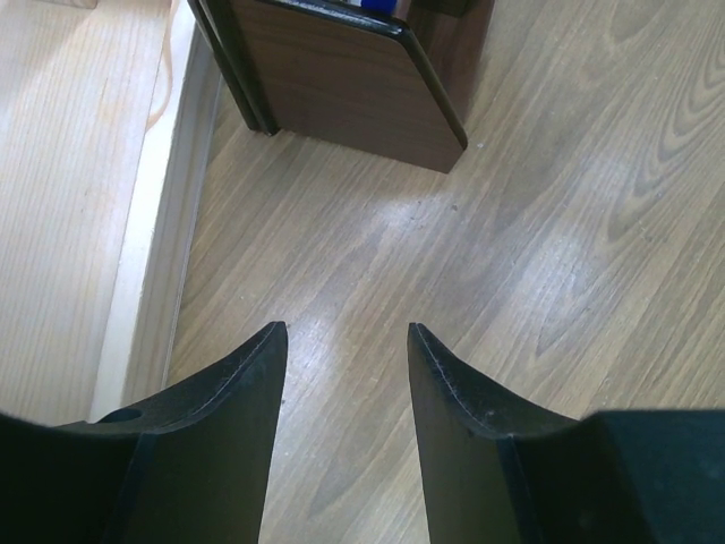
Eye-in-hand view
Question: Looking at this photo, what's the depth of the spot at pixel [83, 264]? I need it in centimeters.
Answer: 29.0

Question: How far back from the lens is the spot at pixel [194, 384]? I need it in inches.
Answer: 3.6

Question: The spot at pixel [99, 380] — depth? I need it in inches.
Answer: 9.3

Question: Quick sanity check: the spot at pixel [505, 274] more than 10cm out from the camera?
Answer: yes

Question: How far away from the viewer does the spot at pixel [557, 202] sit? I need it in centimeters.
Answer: 29.4

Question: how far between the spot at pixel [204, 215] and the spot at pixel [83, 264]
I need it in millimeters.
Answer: 85

